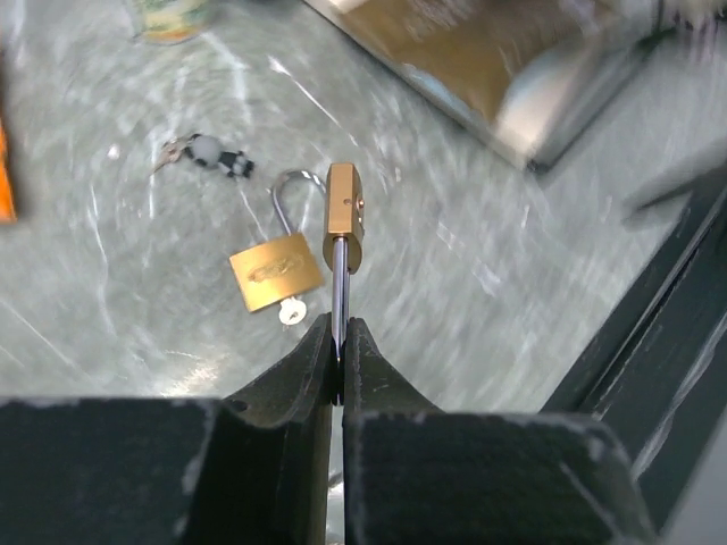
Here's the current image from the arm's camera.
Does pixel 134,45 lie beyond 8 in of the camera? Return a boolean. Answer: true
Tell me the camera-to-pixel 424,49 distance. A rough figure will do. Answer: approximately 17 in
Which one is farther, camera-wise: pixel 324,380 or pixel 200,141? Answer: pixel 200,141
